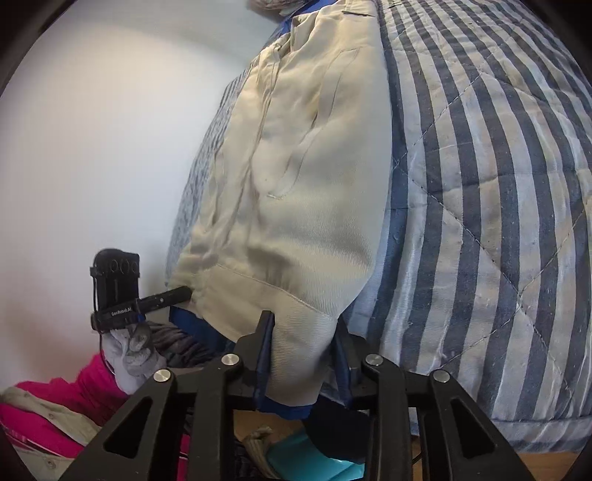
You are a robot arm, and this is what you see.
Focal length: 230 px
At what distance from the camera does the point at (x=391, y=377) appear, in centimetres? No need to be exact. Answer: around 7 cm
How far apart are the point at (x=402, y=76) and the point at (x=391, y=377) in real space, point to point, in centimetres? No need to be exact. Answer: around 21 cm
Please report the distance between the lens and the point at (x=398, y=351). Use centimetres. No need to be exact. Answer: around 10 cm
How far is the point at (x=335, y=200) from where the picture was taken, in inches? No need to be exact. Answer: around 5 in
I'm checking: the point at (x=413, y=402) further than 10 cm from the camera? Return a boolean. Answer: false
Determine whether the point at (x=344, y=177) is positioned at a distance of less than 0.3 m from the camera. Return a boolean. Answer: true
